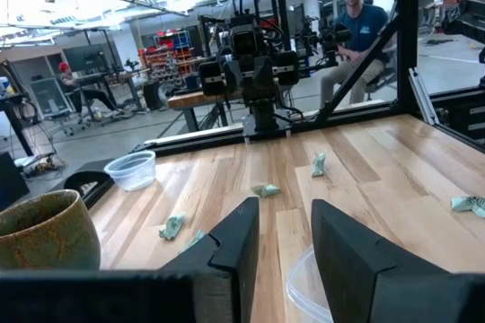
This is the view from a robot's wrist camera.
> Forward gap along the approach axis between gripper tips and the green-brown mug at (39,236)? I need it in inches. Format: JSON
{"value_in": 6.0}
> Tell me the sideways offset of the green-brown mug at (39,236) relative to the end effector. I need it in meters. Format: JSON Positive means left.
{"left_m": 0.237}
